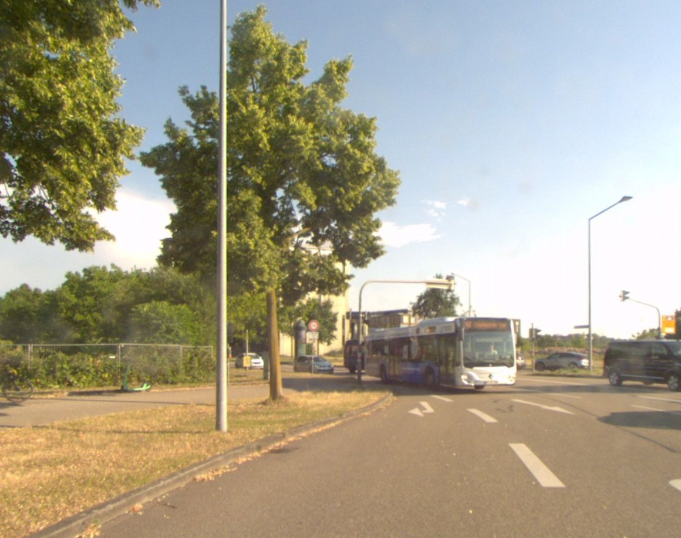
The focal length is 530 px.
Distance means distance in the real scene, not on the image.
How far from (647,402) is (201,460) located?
14.4 metres

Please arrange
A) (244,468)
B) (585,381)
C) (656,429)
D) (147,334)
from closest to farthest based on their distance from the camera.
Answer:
(244,468)
(656,429)
(585,381)
(147,334)

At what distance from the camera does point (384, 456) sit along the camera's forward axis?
8.24 m

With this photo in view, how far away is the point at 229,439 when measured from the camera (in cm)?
948

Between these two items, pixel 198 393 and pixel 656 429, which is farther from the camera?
pixel 198 393

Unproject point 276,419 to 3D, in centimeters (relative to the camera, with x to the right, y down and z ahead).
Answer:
(-152, 362, 1252)

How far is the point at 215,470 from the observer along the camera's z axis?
22.9 feet

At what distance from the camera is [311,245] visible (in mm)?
17059

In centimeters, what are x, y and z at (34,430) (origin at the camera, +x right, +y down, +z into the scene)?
(-614, 325, 1057)

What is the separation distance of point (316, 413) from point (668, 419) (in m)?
8.43

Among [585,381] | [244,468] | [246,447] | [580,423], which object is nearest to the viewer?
[244,468]

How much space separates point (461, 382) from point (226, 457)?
46.0 ft

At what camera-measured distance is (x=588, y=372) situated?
29597mm

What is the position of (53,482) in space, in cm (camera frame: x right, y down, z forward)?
(-357, 266, 645)

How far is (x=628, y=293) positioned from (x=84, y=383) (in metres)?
36.0

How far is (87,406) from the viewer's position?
572 inches

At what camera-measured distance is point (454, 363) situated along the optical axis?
67.2 ft

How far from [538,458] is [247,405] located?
32.1 feet

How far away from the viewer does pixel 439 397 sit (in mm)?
19232

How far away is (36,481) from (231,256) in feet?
20.4

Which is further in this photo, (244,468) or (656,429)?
(656,429)

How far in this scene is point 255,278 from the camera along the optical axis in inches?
456
